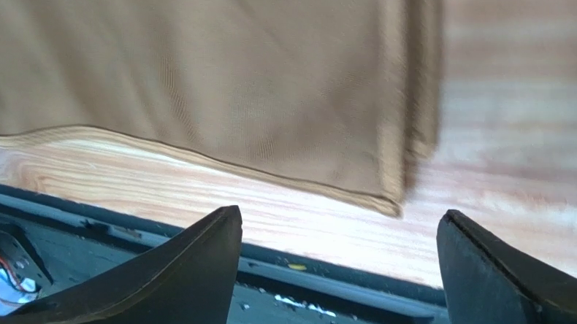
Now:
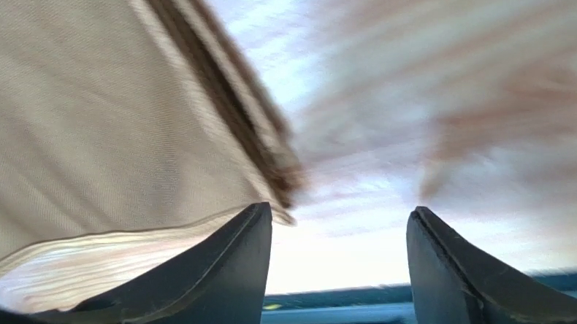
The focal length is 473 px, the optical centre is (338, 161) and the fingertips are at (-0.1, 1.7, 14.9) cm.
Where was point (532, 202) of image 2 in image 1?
out of view
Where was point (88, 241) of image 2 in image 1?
[154, 147]
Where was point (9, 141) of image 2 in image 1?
[137, 33]
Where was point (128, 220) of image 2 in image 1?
[217, 149]
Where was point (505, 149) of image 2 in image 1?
out of view
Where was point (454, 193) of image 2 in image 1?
[564, 236]
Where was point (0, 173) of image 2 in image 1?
[102, 54]
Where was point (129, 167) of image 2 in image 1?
[255, 108]
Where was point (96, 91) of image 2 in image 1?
[275, 36]
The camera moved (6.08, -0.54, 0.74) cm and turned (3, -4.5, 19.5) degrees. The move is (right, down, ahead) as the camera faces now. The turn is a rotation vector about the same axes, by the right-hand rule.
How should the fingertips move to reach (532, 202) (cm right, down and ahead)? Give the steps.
Match in image 1: out of view, so can't triangulate
Depth: about 14.0 cm
Right of the camera = (x - centre x) * depth / focal length = (532 - 338) * 14.0 / 473 = 5.7 cm
Down from the camera = (y - centre y) * depth / focal length = (202 - 161) * 14.0 / 473 = 1.2 cm
Offset = (right, down, depth) - fingertips = (5.7, 1.2, 14.0) - (-0.1, 1.7, 14.9) = (5.8, -0.5, -0.9) cm
Would the fingertips close on that exact spot? no
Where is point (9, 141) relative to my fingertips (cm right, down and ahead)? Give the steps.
Match in image 1: (137, 33)
Lens distortion: small
Corrected for the turn = (137, 33) rotated by (-3, 4.5, -19.5) degrees = (155, 127)
Disparity in x = 155 - 9 = 146 px
Pixels from centre = 155 - 338 = -183 px
Depth = (focal length * move right - pixels from centre * move ahead) / disparity = (473 * 6.08 - (-183) * 0.74) / 146 = (2875.84 - (-135.42)) / 146 = 3011.26 / 146 = 20.6 cm
Right of the camera: about -14.5 cm
Down from the camera: about -0.9 cm
Offset = (right, down, depth) - fingertips = (-14.5, -0.9, 20.6) - (-0.1, 1.7, 14.9) = (-14.4, -2.6, 5.7) cm
Would the fingertips close on that exact spot? no
